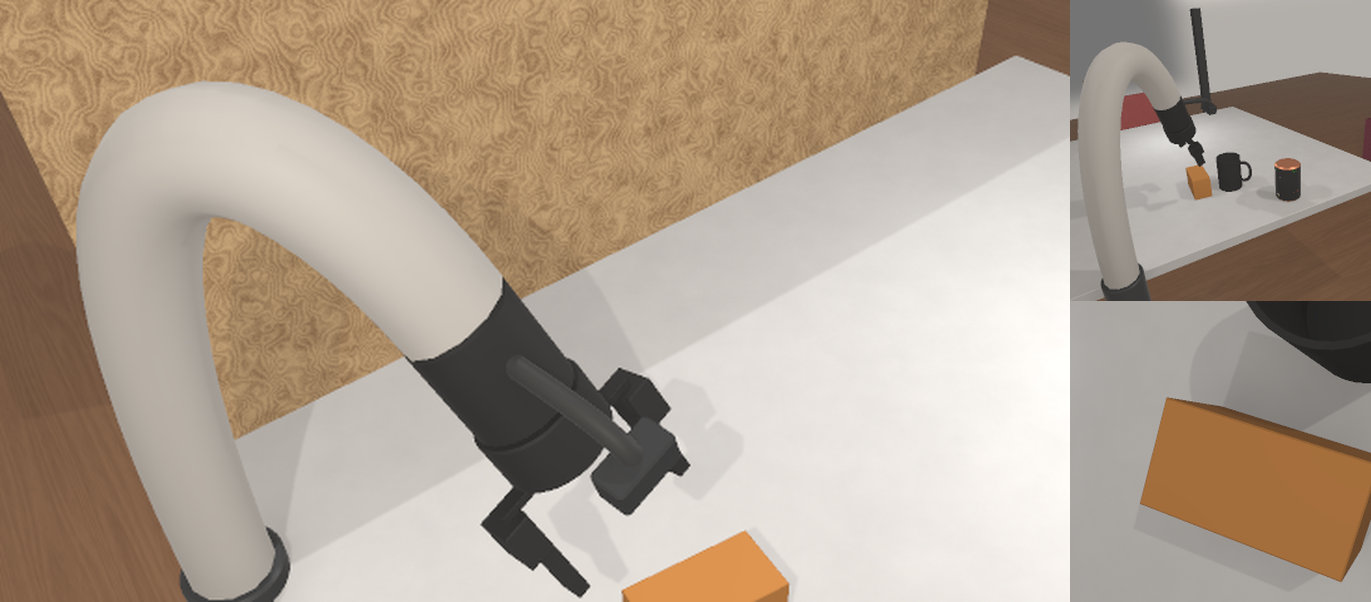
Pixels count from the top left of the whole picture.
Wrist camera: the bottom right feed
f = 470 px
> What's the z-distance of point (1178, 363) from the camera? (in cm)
31.4 cm
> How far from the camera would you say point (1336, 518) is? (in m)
0.206 m
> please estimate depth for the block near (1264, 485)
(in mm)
220 mm
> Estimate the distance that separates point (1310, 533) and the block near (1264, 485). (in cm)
3.1 cm
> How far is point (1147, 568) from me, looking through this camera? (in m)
0.328 m
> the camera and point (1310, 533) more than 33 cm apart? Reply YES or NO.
NO
